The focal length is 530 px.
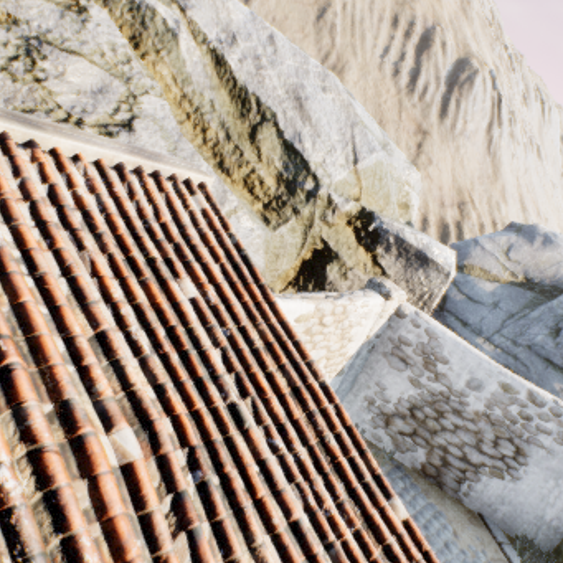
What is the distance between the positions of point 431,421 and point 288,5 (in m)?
30.0

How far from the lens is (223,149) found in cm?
1164

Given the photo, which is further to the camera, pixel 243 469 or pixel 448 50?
pixel 448 50

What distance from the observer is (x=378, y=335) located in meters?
11.0

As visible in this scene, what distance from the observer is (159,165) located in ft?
16.7

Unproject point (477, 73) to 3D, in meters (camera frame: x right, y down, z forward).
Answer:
(14.00, -14.60, 36.76)

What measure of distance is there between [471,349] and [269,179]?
18.3ft

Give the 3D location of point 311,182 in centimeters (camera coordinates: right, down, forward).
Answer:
(70, -210, 1146)

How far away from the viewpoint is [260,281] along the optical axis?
16.2 ft

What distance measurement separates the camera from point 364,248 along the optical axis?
39.6 ft

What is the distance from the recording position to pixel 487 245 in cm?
1531

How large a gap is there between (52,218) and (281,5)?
3335cm

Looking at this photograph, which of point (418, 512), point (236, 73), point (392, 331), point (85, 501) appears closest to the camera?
point (85, 501)

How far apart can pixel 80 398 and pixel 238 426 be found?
1059 millimetres

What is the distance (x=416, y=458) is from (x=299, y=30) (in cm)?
2894

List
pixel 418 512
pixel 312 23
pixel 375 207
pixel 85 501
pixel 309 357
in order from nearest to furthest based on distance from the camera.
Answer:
pixel 85 501 < pixel 309 357 < pixel 418 512 < pixel 375 207 < pixel 312 23

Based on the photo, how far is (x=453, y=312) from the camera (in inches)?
499

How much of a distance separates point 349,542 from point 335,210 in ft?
29.2

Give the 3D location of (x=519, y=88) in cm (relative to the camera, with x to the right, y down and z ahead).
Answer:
(2333, -1873, 5024)

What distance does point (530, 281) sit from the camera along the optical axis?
14.6m

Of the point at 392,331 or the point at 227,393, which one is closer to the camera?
the point at 227,393

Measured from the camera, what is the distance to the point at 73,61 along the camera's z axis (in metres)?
9.93
